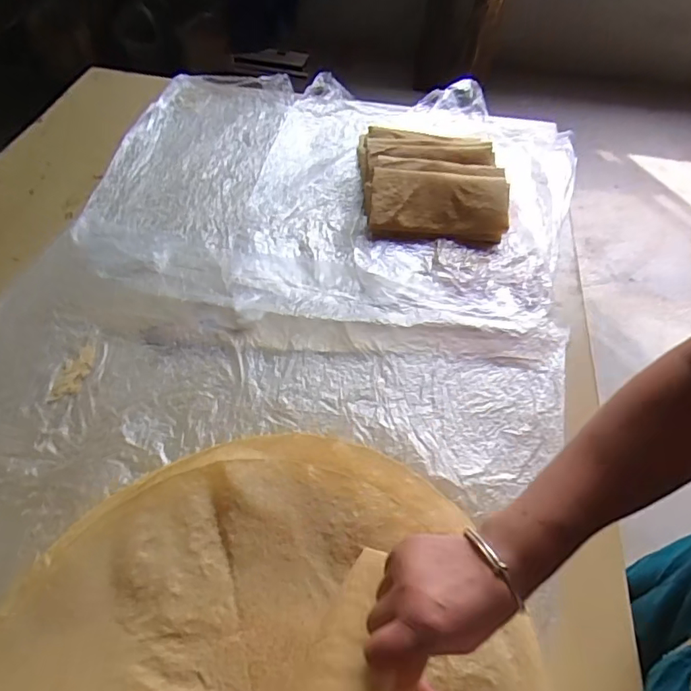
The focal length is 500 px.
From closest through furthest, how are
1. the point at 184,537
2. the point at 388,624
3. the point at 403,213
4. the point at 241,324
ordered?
the point at 388,624 < the point at 184,537 < the point at 241,324 < the point at 403,213

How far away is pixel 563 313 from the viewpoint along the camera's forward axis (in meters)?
0.85

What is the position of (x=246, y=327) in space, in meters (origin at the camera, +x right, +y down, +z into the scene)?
(-0.160, -0.030, 0.821)

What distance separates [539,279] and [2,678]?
90.0 cm

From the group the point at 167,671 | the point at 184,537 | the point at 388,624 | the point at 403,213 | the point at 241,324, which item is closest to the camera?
the point at 388,624

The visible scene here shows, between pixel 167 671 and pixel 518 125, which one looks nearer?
pixel 167 671

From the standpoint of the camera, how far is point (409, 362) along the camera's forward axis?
0.79 m

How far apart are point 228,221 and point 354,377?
17.36 inches

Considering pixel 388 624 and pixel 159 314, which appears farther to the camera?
pixel 159 314

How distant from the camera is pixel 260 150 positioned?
3.761ft

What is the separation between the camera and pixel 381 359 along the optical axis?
2.584 feet

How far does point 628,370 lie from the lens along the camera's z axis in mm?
1698

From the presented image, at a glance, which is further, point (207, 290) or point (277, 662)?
point (207, 290)

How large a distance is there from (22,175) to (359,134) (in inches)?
29.05

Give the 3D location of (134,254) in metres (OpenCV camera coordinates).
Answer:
(-0.382, -0.164, 0.914)

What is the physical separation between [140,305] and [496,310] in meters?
0.59

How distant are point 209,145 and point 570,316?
863mm

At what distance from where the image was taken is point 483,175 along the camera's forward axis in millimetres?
1001

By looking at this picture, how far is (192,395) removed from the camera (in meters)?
0.74

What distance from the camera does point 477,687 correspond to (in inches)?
19.06

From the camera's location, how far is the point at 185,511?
1.877 feet

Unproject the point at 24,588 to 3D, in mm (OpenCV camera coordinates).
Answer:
(-329, 250, 518)

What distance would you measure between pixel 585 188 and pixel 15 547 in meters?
2.67
